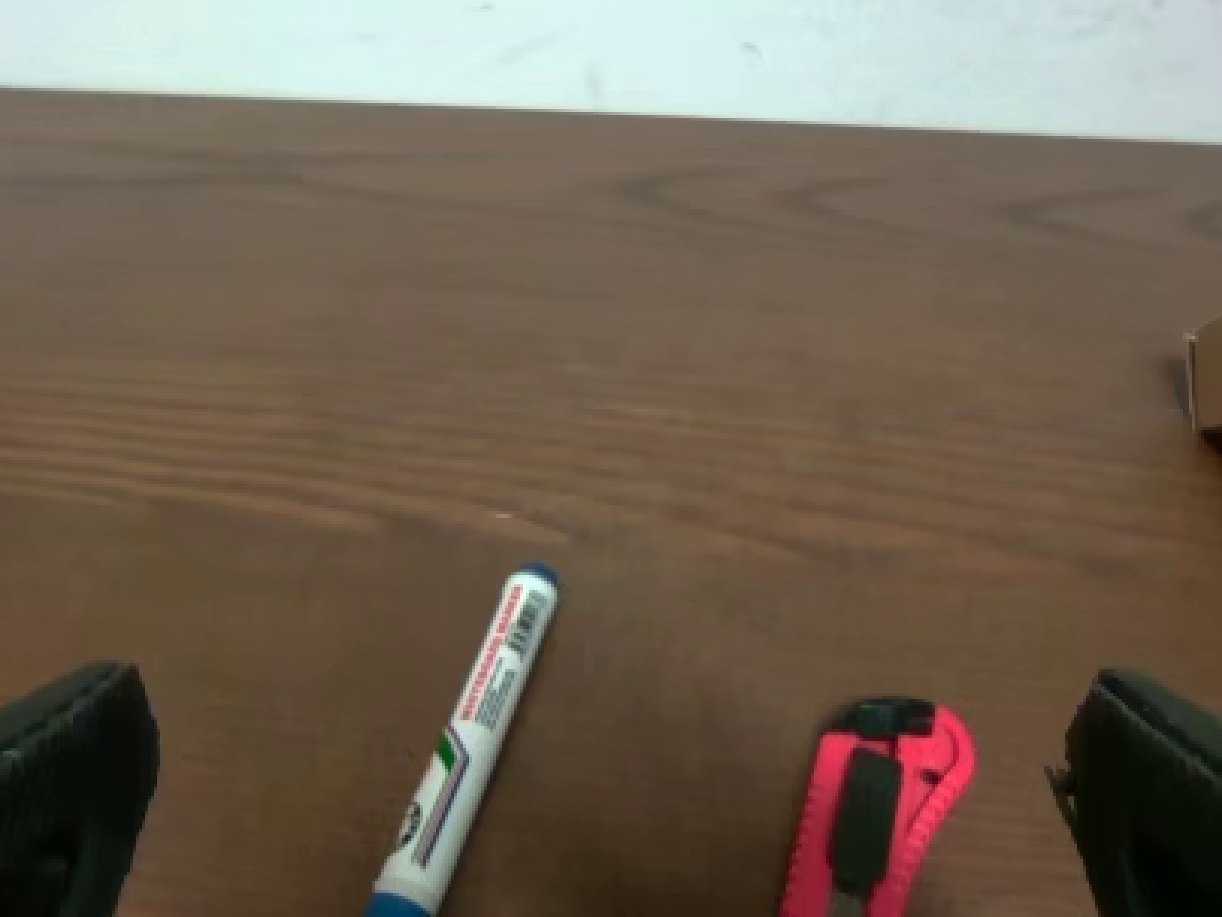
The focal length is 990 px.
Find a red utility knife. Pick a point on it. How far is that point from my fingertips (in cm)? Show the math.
Where the fingertips would meet: at (590, 721), depth: about 9.5 cm
Red utility knife: at (890, 752), depth: about 24.5 cm
Ahead = object depth - fingertip depth = 24.5 - 9.5 = 15.0 cm
Right of the fingertips: about 7.4 cm
Down from the fingertips: about 6.1 cm
Straight-line distance = sqrt(ahead^2 + right^2 + down^2) = sqrt(15.0^2 + 7.4^2 + 6.1^2) = 17.8 cm
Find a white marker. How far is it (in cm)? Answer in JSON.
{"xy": [415, 876], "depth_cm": 21.5}
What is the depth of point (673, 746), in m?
0.257
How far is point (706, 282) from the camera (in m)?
0.441
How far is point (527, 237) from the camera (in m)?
0.472
